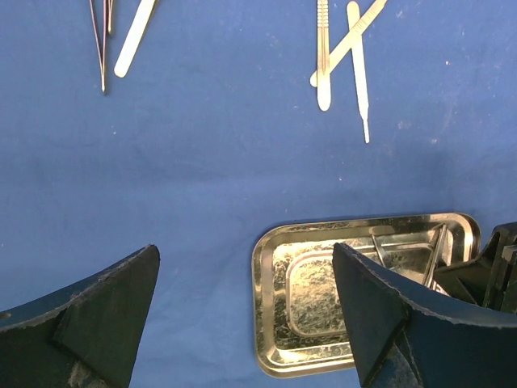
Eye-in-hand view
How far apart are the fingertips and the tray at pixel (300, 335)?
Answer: 22.3 cm.
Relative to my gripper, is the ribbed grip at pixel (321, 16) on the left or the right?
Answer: Right.
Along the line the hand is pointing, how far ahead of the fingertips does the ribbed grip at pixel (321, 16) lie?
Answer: 21.8 cm.
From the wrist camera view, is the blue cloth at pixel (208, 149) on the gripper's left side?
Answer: Yes.
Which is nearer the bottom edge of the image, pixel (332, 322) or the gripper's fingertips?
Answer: Pixel (332, 322).
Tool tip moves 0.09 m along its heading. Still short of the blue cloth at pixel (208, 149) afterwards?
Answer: Yes.
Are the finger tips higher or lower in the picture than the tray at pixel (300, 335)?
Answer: Higher.
